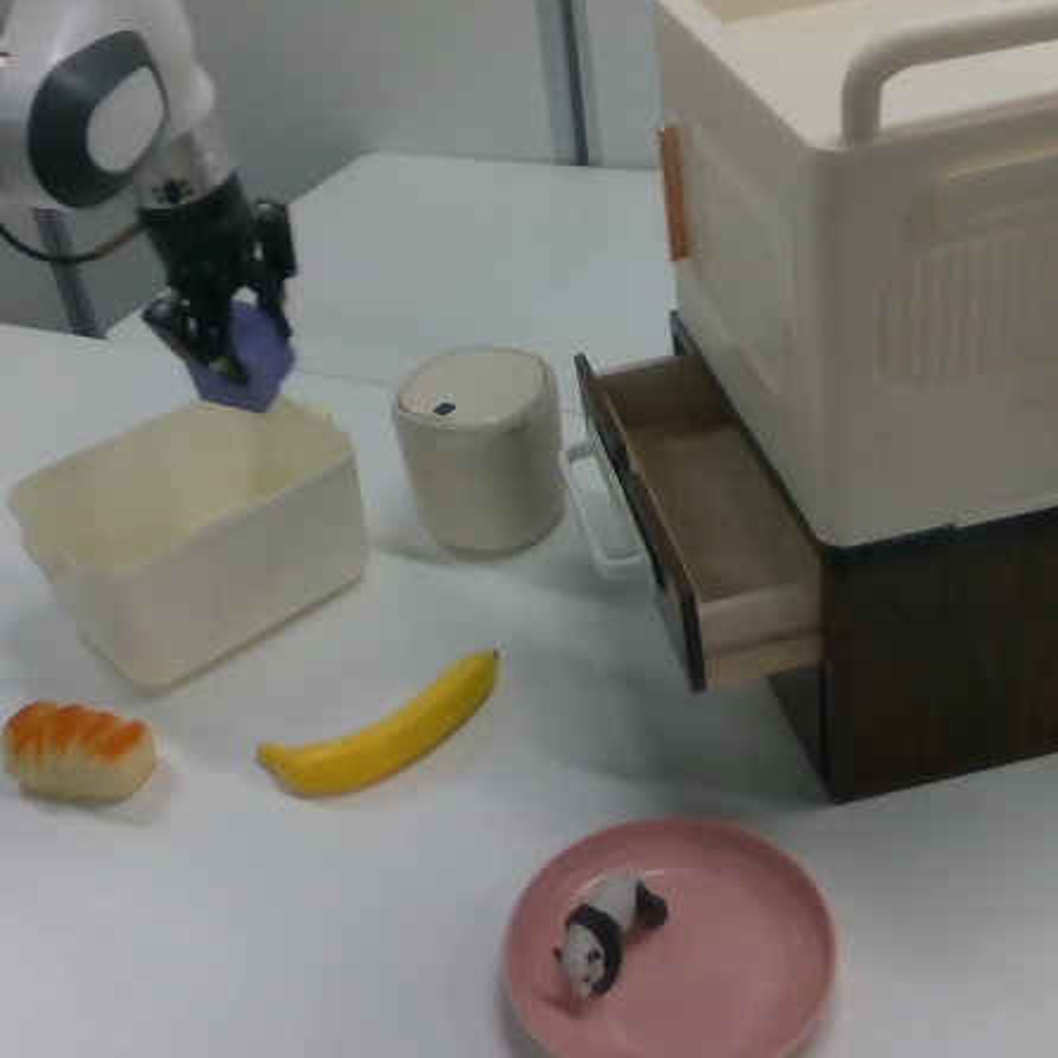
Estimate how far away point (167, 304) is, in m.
1.01
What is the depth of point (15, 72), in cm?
81.0
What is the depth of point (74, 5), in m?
0.83
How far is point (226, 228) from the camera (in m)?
0.99
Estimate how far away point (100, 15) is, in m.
0.84
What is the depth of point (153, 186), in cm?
93.8
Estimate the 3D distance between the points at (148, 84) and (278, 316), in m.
0.28
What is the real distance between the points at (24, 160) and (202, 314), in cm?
24.9
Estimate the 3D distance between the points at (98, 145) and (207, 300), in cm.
21.4
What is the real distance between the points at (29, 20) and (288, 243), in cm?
29.4
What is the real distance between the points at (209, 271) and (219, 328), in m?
0.04
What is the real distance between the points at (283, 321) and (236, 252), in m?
0.09
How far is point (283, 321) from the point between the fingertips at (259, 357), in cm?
3.3
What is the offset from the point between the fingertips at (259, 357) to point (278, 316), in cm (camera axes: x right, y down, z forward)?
1.6, -3.0, -0.9
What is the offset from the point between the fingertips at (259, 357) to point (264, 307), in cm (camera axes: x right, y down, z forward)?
0.5, -3.8, -0.8
